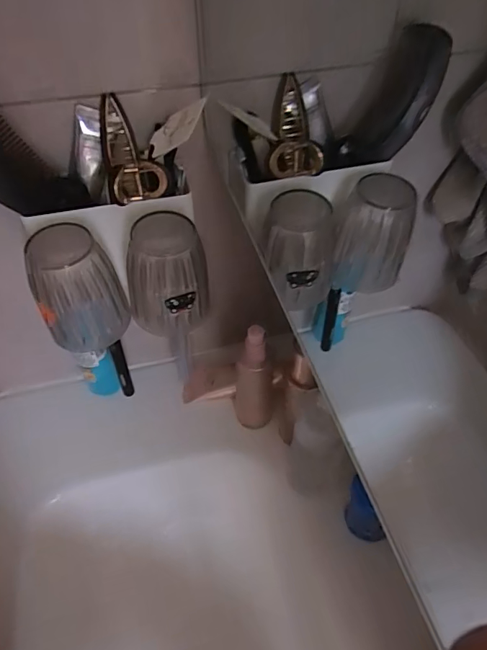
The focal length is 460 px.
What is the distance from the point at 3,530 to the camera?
1.714 feet

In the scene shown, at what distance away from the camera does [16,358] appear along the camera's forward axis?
588 millimetres

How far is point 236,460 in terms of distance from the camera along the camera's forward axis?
0.569 m

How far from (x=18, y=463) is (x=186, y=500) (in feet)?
0.679

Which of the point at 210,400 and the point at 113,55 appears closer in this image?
the point at 113,55

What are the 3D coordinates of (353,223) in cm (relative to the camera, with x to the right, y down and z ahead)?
(10.0, -9.2, 42.2)

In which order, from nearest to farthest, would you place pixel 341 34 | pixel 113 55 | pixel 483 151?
1. pixel 113 55
2. pixel 341 34
3. pixel 483 151

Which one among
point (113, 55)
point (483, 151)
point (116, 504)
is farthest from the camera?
point (116, 504)

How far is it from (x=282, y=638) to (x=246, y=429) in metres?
0.236

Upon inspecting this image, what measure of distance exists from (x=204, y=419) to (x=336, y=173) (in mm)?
336

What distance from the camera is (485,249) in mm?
540

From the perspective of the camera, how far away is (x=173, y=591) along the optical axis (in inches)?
21.81

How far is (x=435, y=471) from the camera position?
594 millimetres

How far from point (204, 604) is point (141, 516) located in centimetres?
12.7

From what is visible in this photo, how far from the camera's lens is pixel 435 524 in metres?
0.577

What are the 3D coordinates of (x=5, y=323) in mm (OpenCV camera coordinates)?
(-282, -1, 551)

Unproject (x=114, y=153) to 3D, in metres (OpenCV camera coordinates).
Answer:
(-0.116, -0.153, 0.416)

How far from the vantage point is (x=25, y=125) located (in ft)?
1.316

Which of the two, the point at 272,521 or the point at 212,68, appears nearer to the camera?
the point at 212,68

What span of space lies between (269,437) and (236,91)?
0.387 metres

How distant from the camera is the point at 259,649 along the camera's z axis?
1.735ft

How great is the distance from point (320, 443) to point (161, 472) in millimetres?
223

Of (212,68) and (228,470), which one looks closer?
(212,68)
